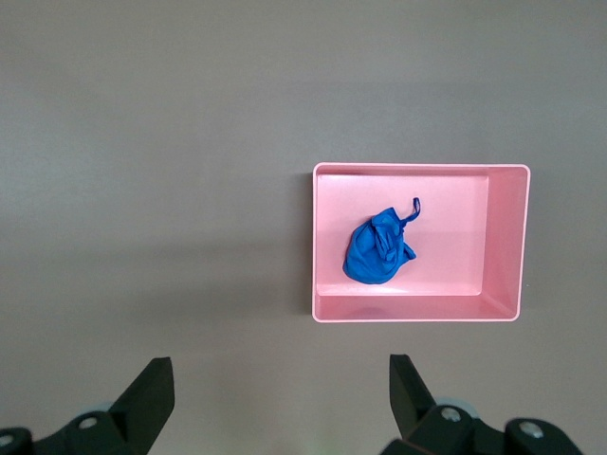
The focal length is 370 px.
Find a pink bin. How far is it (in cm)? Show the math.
Location: (467, 236)
Edges: (313, 242), (524, 242)
Apparent size = 524 − 313 = 211 px
True size ≈ 33.4 cm
Depth = focal length × true size / apparent size = 370 × 33.4 / 211 = 58.6 cm
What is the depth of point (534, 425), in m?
0.096
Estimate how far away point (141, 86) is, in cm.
60.6
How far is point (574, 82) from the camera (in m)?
0.610
